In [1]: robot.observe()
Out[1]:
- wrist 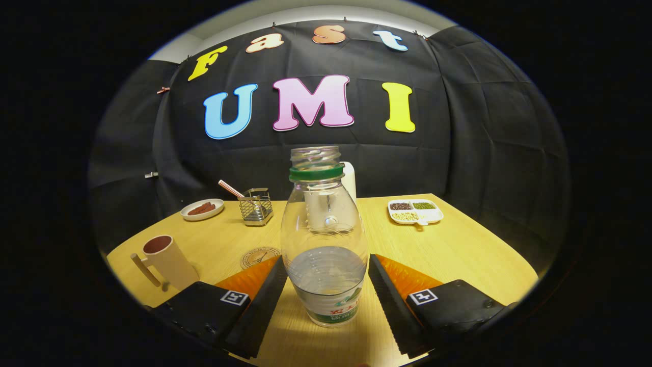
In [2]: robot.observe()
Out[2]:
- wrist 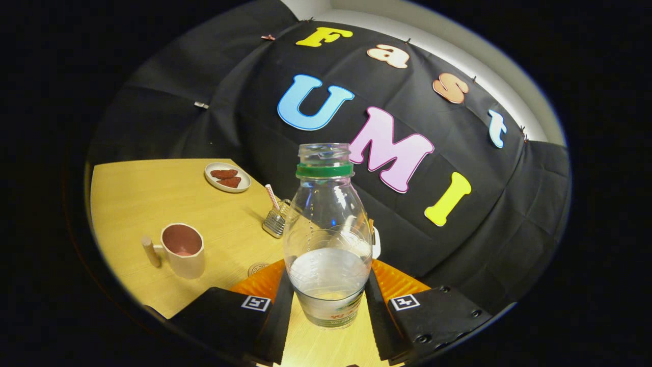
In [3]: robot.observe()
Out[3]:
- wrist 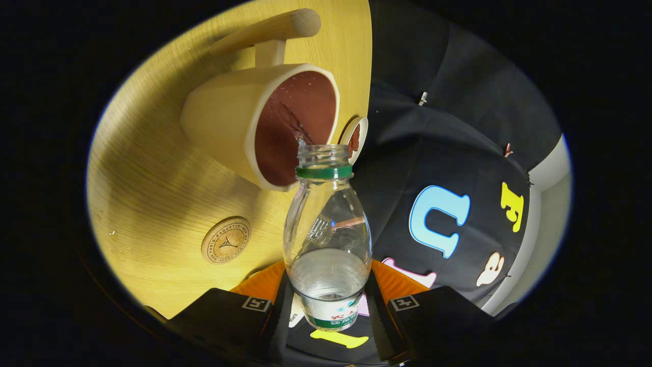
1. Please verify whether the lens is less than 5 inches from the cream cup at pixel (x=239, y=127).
Yes.
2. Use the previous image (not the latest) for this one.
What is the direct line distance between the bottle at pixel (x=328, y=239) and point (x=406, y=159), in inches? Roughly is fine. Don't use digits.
Twenty-seven inches.
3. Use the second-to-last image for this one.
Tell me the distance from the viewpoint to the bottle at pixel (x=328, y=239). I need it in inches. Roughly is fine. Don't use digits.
Three inches.
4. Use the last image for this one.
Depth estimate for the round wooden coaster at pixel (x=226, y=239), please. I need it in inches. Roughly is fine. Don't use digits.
Seven inches.
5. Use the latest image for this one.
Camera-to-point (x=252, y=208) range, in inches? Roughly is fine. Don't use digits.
Nine inches.
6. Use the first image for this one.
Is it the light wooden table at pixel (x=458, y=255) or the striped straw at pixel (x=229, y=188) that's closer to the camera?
The light wooden table.
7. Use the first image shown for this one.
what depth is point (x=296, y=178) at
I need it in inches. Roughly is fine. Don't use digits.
Four inches.
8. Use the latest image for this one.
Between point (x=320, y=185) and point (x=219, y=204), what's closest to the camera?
Point (x=320, y=185).
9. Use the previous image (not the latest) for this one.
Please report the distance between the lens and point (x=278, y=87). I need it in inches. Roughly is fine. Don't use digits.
Twenty-eight inches.
